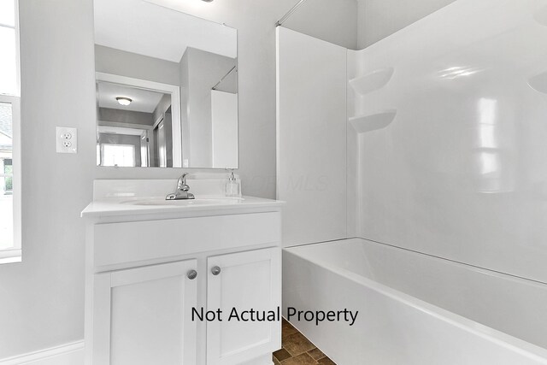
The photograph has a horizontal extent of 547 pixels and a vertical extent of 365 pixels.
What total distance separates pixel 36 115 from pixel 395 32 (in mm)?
2416

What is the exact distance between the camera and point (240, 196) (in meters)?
1.71

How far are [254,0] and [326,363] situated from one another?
2.24 metres

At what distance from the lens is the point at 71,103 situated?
1.35 meters

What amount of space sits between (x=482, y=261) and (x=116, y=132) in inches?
85.3

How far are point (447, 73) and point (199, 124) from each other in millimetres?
1571

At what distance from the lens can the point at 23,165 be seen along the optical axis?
1259mm

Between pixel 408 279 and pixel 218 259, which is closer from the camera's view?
pixel 218 259

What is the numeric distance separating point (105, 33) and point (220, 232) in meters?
1.20

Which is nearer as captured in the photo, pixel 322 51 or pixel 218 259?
pixel 218 259

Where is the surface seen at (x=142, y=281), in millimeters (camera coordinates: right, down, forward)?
(-487, 368, 1021)

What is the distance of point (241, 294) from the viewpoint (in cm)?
123

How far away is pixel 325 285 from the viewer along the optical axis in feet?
4.92

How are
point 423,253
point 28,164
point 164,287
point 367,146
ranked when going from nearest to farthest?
point 164,287
point 28,164
point 423,253
point 367,146

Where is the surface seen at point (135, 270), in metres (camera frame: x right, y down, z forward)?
(-0.51, 0.32, 1.01)

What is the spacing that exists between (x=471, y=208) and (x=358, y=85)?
112cm

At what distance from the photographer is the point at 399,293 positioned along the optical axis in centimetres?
115

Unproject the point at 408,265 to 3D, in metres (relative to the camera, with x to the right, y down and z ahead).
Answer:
(0.94, 0.57, 1.90)

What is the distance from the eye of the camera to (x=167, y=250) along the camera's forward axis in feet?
3.50

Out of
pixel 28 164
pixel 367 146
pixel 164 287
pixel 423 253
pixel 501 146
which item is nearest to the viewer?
pixel 164 287

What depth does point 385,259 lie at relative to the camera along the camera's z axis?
2.06 meters

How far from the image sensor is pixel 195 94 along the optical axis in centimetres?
166

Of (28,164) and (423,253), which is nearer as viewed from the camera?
(28,164)
